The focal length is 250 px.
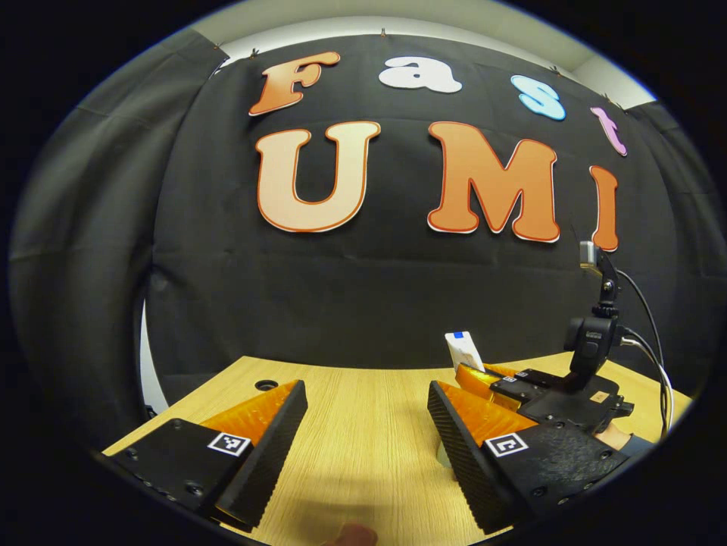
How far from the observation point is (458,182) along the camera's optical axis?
19.97 inches

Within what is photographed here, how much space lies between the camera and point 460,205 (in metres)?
0.52

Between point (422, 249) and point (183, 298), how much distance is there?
0.65 m

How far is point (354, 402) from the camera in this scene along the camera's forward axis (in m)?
0.46

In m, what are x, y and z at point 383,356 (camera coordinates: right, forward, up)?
(0.053, 0.607, -0.252)

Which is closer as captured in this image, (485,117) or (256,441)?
(256,441)

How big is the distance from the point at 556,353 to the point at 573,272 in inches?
12.32

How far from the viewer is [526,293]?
544mm

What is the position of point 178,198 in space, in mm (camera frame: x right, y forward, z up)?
(-521, 504, 243)

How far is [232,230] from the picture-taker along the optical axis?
57.6 cm

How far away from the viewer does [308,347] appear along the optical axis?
61.4cm

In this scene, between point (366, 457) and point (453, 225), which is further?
point (453, 225)

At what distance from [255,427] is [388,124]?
0.66m

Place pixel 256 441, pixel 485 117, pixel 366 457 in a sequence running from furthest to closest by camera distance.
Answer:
1. pixel 485 117
2. pixel 366 457
3. pixel 256 441

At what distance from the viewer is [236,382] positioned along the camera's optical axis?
19.23 inches

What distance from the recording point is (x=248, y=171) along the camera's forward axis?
1.806ft

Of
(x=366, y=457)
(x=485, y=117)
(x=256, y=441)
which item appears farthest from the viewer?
(x=485, y=117)

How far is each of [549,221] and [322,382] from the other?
76.8 centimetres

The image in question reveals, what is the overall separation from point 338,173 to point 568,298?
30.27 inches

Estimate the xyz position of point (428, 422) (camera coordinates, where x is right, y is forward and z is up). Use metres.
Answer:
(0.124, 0.373, -0.328)

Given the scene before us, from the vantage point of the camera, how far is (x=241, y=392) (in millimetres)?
450

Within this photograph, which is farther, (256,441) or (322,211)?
(322,211)

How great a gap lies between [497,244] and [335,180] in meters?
0.43
